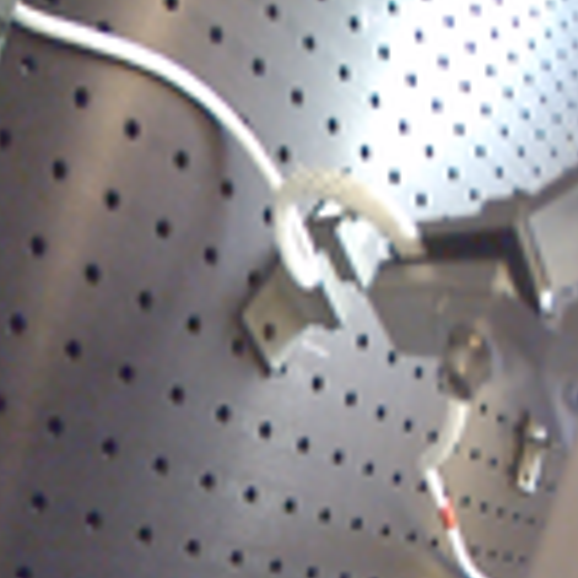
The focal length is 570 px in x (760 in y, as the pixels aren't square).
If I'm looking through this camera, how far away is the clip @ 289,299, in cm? 27.5 cm
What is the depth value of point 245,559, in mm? 266 mm
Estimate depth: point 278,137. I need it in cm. 27.5 cm
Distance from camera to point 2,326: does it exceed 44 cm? no
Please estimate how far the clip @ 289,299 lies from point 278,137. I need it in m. 0.060 m
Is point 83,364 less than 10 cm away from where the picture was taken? no
